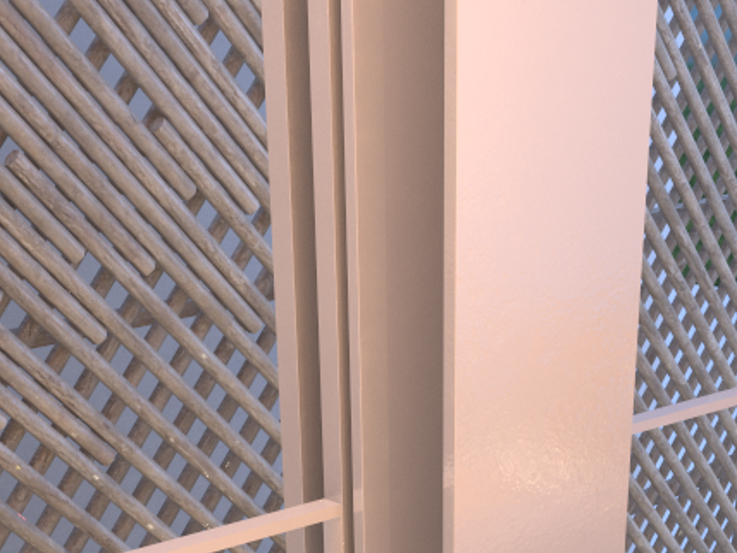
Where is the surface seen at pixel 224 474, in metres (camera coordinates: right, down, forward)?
(-0.28, 0.38, 2.78)

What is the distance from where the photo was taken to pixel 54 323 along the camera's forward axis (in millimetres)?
2471

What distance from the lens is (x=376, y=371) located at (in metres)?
0.86

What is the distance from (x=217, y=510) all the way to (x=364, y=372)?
363 cm

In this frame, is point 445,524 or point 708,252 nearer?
point 445,524

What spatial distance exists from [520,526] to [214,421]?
1.96 metres

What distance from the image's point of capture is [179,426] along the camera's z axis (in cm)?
277

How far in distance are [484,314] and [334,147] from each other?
130 mm

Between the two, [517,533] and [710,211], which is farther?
[710,211]

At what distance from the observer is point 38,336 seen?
8.46ft

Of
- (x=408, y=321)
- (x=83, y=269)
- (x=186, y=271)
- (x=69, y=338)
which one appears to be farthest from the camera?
(x=83, y=269)

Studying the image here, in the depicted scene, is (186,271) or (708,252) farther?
(708,252)

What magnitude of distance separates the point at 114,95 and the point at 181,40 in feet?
0.61

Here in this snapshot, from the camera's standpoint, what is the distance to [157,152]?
8.59 feet

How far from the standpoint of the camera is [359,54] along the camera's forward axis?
0.83m

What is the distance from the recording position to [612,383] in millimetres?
872

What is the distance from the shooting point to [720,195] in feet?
13.5

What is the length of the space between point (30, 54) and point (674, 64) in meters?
1.87

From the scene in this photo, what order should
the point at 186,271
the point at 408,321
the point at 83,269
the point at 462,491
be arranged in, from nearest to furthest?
the point at 462,491 < the point at 408,321 < the point at 186,271 < the point at 83,269

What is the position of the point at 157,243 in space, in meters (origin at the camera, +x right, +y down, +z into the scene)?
(-0.37, -0.05, 2.63)

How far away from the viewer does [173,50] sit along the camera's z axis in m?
2.64

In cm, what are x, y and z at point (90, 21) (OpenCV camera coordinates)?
(-46, -39, 252)

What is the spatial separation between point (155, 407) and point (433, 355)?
190cm
